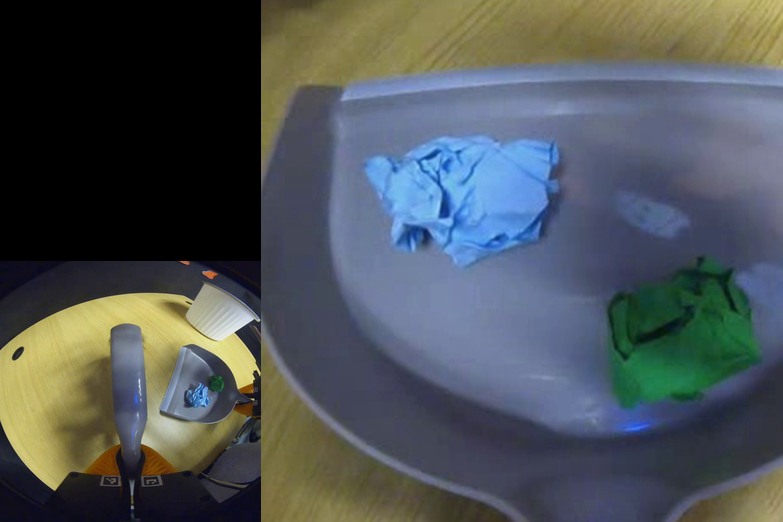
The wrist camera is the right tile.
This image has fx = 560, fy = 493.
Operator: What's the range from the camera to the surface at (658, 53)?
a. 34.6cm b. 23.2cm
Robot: b.
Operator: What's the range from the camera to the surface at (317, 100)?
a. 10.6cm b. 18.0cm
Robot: b.
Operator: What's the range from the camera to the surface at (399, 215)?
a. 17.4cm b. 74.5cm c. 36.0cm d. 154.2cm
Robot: a.
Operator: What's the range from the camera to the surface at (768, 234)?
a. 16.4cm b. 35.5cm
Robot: a.
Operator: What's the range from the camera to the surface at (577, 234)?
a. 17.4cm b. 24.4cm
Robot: a.
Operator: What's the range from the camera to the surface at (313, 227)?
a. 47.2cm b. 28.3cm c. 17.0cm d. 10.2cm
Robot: c.
